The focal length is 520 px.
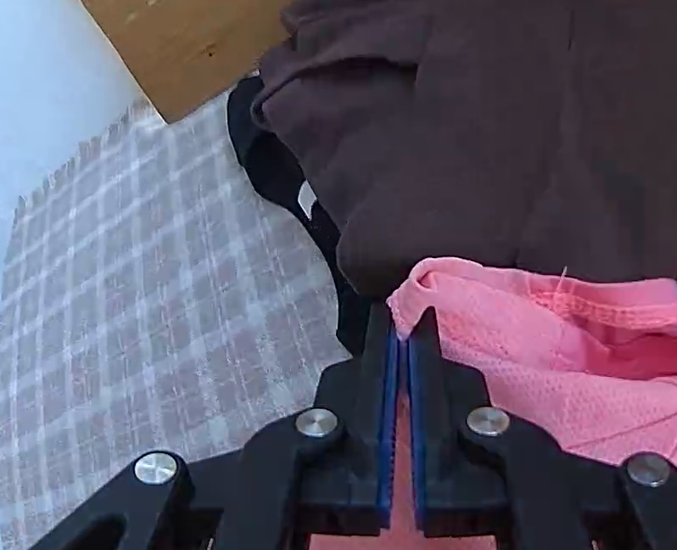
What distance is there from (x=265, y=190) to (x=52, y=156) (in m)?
0.298

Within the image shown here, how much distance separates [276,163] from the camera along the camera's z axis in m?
0.298

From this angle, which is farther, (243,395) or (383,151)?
(243,395)

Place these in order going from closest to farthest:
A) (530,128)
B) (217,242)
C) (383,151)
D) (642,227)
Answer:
1. (642,227)
2. (530,128)
3. (383,151)
4. (217,242)

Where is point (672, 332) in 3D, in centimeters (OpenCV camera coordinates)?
(9.4, 2.0, 12.9)

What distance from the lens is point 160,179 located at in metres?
0.384

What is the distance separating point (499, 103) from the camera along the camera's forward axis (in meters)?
0.185

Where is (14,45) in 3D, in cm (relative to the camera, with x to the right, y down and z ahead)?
(-29.9, -18.6, 37.4)

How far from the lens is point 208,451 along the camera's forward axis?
0.810ft

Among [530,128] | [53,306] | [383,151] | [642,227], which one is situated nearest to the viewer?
[642,227]

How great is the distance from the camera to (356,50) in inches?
9.21

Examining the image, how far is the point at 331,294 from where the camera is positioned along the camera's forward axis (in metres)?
0.257

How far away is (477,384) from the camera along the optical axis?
0.094 m

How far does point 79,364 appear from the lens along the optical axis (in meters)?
0.328

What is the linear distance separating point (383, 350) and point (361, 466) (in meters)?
0.032

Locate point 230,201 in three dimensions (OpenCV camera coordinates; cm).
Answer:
(-6.9, -4.5, 32.8)

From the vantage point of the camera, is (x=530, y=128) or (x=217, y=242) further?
(x=217, y=242)

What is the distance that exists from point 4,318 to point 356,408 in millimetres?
449

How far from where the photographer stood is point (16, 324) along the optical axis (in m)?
0.397

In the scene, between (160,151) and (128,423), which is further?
(160,151)

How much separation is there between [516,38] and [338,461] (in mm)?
187

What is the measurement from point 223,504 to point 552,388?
84mm

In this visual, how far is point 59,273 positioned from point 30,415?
123 millimetres
